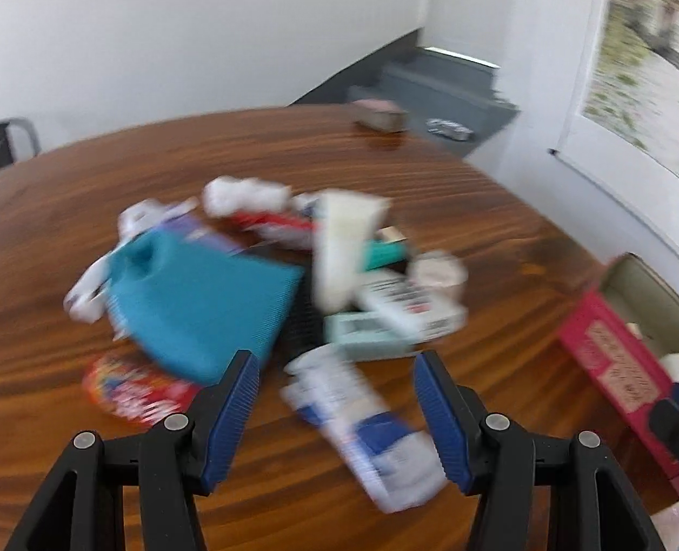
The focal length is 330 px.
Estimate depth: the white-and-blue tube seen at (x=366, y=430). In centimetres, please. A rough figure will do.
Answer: 16 centimetres, roughly.
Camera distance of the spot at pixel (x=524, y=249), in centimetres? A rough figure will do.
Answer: Close to 36 centimetres.
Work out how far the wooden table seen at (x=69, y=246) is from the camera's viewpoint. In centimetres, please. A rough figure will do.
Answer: Roughly 27 centimetres.
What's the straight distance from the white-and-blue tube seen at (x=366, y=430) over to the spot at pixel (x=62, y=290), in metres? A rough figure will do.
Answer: Straight line: 0.28 metres.
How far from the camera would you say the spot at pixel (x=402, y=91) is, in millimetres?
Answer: Somewhere near 1691 millimetres.
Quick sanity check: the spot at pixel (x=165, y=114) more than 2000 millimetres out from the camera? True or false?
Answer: False.
